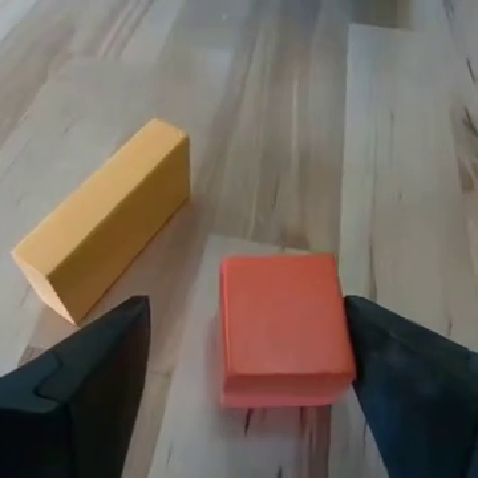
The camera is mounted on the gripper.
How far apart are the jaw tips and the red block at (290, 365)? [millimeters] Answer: 20 mm
